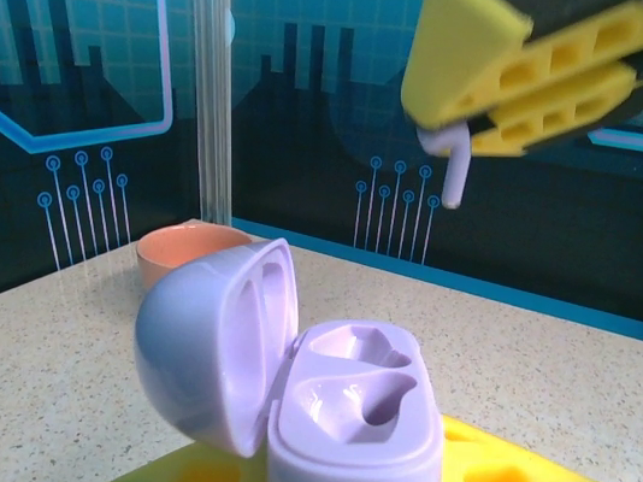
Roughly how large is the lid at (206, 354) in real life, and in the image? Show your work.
True size ≈ 2.7 cm
Edges: (182, 432), (242, 246)
Size in pixels = √((242 − 182)² + (432 − 246)²) = 195 px
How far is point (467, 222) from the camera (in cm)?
64.9
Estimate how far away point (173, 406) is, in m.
0.06
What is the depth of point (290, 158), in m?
0.73
